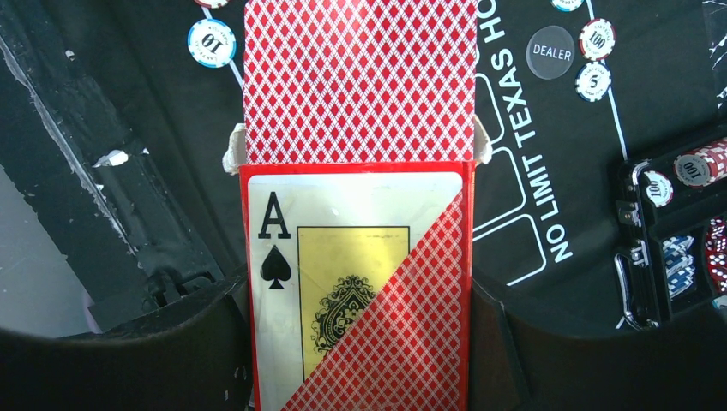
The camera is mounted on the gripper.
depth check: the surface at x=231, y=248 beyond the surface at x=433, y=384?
yes

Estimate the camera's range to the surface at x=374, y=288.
10.2 cm

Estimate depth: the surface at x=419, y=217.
10.0 cm

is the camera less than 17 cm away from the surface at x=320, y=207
yes

